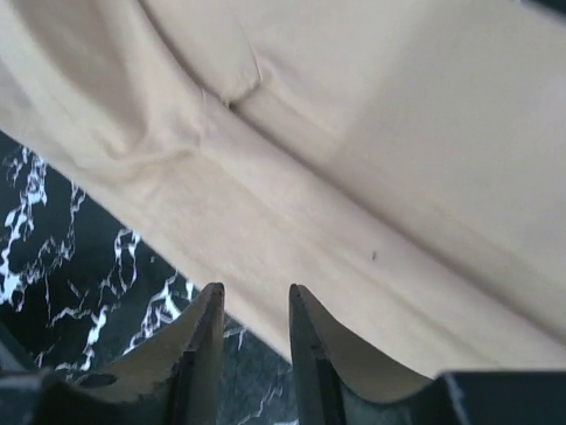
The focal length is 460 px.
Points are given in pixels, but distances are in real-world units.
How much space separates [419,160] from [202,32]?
143mm

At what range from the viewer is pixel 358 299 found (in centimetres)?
25.1

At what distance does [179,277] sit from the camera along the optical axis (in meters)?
0.297

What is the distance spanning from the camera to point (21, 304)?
353mm

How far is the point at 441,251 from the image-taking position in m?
0.235

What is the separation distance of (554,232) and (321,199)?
0.113 m

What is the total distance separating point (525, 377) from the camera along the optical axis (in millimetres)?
35

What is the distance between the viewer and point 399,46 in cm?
23.5

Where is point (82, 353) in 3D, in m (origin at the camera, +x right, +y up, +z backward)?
(-0.152, -0.107, -0.334)

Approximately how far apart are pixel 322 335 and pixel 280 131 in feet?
0.578

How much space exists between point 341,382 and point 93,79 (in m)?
0.278

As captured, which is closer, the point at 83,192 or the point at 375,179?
the point at 375,179

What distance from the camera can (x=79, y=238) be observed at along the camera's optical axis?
32.5cm

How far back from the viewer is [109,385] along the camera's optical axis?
65mm

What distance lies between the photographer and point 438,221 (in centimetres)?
23.4

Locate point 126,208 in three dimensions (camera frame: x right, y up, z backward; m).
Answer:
(-0.104, 0.003, -0.299)

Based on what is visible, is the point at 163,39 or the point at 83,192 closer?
the point at 163,39

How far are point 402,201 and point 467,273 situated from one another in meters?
0.048

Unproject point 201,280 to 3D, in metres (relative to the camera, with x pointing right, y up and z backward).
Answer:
(-0.051, -0.043, -0.284)

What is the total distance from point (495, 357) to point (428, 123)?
0.122m

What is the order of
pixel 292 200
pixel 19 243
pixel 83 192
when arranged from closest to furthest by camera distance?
pixel 292 200
pixel 83 192
pixel 19 243

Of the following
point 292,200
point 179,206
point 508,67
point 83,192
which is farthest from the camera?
point 83,192

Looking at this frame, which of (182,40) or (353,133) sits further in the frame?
(182,40)
